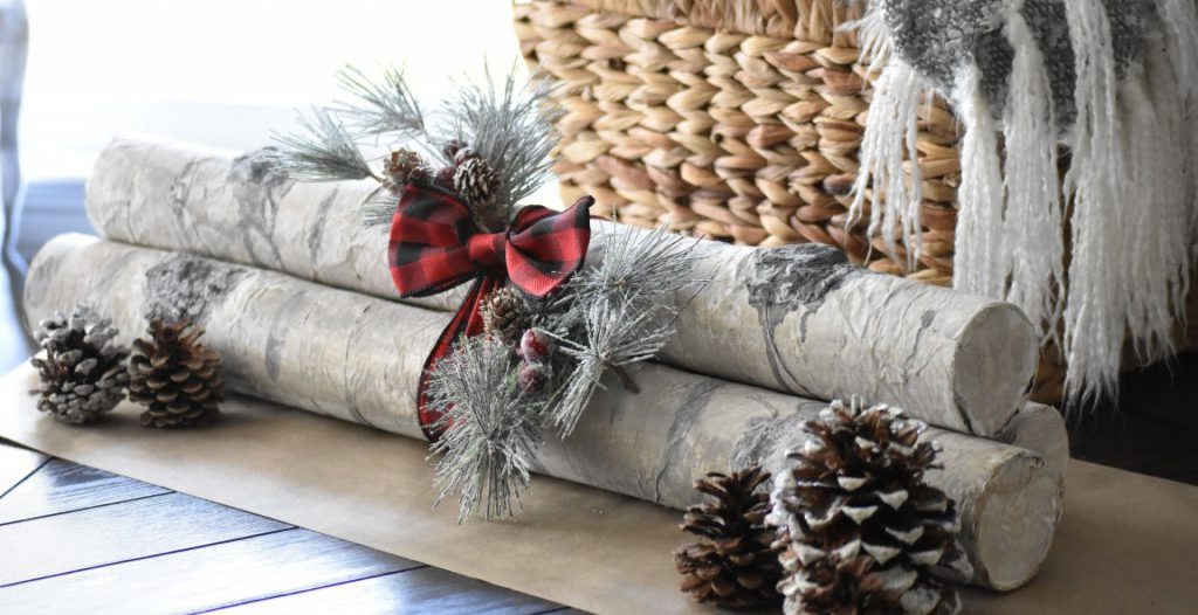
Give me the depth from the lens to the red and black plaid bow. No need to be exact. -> Roughly 1.12 m from the viewpoint.
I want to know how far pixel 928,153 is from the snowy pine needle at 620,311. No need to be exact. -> Best guess: 0.22 m.
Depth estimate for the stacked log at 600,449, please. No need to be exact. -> I'd say 1.09 m.
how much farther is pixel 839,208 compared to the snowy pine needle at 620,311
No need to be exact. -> By about 0.18 m.
